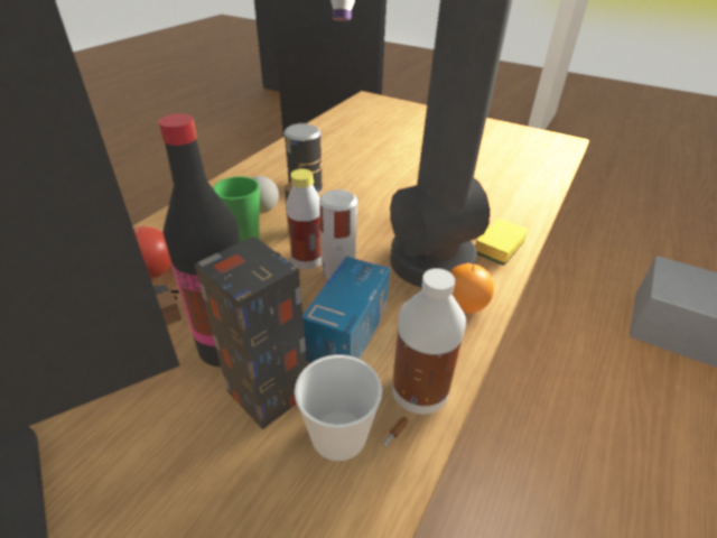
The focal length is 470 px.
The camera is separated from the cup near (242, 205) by 720 mm.
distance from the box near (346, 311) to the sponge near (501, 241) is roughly 331 mm
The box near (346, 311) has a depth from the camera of 556 mm.
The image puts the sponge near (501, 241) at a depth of 759 mm.
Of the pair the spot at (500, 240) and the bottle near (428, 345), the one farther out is the spot at (500, 240).
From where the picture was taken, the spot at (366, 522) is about 447 mm away.
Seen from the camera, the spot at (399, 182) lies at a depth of 959 mm.
